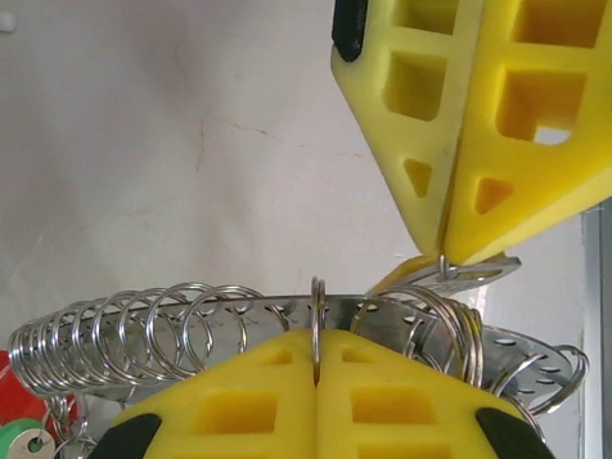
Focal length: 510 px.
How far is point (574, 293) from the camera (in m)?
0.27
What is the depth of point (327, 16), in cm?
35.5
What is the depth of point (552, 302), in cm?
26.2
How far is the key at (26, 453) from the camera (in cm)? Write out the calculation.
Physical size ≈ 1.7 cm
Edge pixels: (7, 453), (54, 453)
Apparent size = 54 - 7 = 47 px
Depth = focal length * physical size / apparent size = 510 * 1.7 / 47 = 18.4 cm
